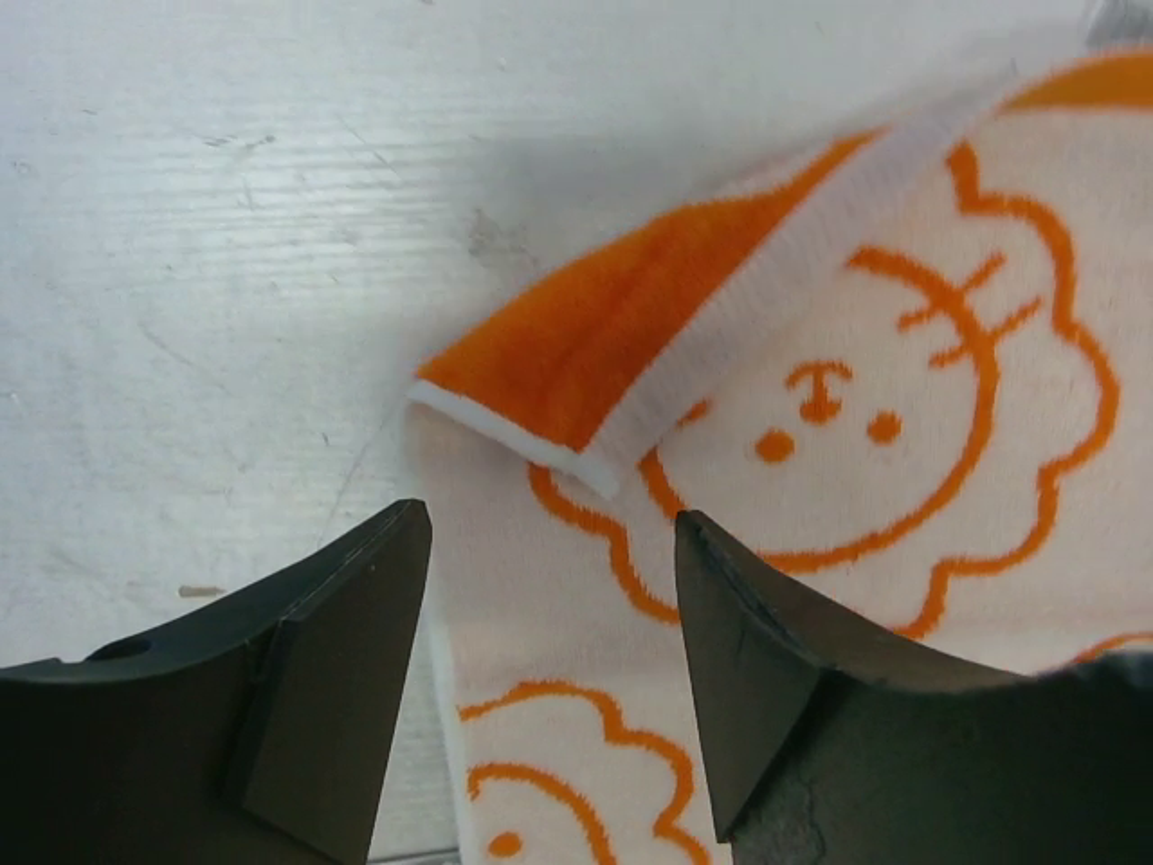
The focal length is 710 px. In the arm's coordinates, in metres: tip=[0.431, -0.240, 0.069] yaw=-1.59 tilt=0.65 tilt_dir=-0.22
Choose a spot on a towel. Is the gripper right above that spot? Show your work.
Towel: at (871, 355)
Where the gripper would land: (530, 456)
Offset right in the image ~ 0.100 m
Offset up in the image ~ 0.027 m
Image right, in the arm's axes = (cos(yaw), sin(yaw)) = (cos(-1.59), sin(-1.59)) = (-0.019, -1.000)
Image up, in the arm's axes = (-sin(yaw), cos(yaw)) = (1.000, -0.019)
Move = offset right * image right + offset up * image up = 0.100 * (-0.019, -1.000) + 0.027 * (1.000, -0.019) = (0.025, -0.101) m
Goal = tip + move = (0.431, -0.240) + (0.025, -0.101) = (0.456, -0.341) m
Length of the move = sqrt(0.025**2 + (-0.101)**2) = 0.104 m
Lined up (within 0.02 m)? 0.104 >= 0.02, so no
